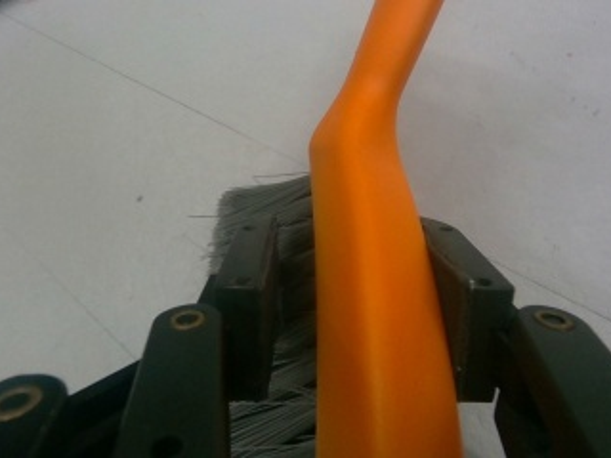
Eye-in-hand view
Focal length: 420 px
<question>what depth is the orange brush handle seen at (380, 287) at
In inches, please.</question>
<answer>~3.2 in</answer>
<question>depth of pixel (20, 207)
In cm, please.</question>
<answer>~18.6 cm</answer>
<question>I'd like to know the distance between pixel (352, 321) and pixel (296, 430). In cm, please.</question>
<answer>~3.9 cm</answer>
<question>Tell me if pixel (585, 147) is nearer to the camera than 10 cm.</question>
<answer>Nope</answer>
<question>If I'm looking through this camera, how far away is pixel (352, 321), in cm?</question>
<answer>~8.0 cm</answer>
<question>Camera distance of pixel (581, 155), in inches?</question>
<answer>~5.6 in</answer>
